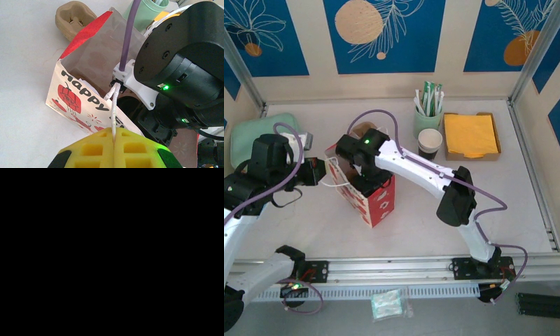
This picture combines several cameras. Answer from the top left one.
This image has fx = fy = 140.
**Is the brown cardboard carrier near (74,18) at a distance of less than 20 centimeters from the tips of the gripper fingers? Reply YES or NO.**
NO

